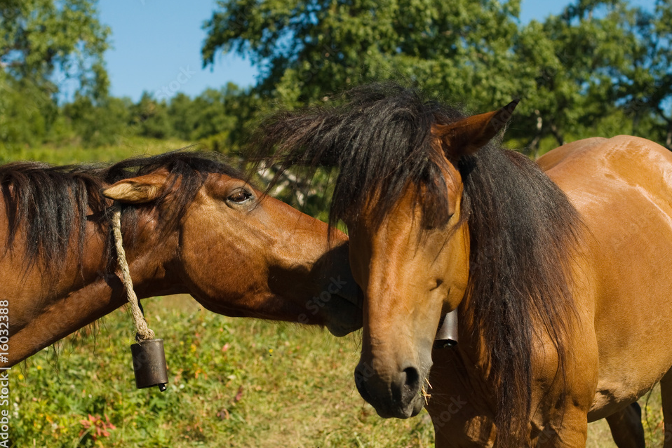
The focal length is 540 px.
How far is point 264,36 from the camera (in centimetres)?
1324

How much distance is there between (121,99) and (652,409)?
211 feet

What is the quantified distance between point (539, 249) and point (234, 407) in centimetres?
354

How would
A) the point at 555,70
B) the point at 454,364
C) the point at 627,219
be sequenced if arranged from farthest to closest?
the point at 555,70, the point at 627,219, the point at 454,364

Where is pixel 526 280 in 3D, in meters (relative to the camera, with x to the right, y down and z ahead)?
(0.76, 0.22, 2.13)

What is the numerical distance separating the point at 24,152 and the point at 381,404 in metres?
23.3

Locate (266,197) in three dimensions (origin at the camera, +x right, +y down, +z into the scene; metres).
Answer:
(-0.36, -0.14, 2.78)

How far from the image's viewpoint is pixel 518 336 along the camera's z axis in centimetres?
209

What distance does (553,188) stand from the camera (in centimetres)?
240

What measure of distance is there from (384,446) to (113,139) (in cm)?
3919

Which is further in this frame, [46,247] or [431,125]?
[46,247]

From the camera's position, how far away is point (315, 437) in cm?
445

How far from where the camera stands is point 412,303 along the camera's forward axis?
175cm

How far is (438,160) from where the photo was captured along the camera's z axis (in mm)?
1825

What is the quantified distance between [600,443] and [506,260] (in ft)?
10.5

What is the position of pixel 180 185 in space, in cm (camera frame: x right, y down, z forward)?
(-76, -19, 264)

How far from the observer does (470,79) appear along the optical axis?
1292 cm

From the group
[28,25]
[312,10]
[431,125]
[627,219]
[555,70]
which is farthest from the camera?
[555,70]

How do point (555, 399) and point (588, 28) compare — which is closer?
point (555, 399)

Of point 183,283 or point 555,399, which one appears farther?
point 183,283

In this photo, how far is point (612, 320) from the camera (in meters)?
2.56

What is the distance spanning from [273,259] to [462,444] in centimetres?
123

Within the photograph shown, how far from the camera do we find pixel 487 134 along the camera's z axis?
183 cm
